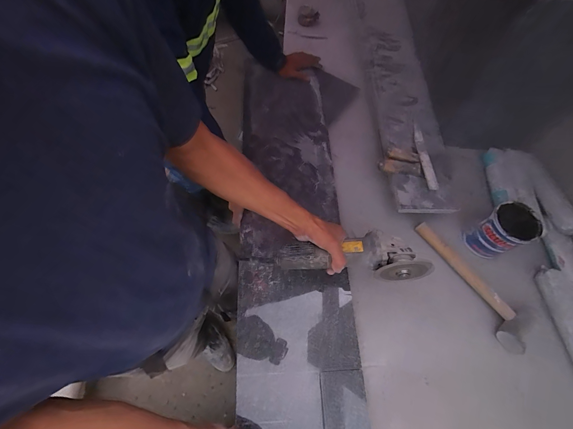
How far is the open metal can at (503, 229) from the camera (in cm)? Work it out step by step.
Endpoints: (466, 245), (535, 214)
Real span ≈ 18.1 cm
Span in pixels = √((535 - 466)² + (245 - 214)²) = 76 px
Focal length ≈ 280 px
Depth = focal length × real span / span in pixels = 280 × 18.1 / 76 = 66.7 cm
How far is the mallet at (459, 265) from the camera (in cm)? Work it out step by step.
Endpoints: (423, 222), (522, 354)
Real span ≈ 38.7 cm
Span in pixels = √((522 - 423)² + (354 - 222)²) = 165 px
Depth = focal length × real span / span in pixels = 280 × 38.7 / 165 = 65.7 cm
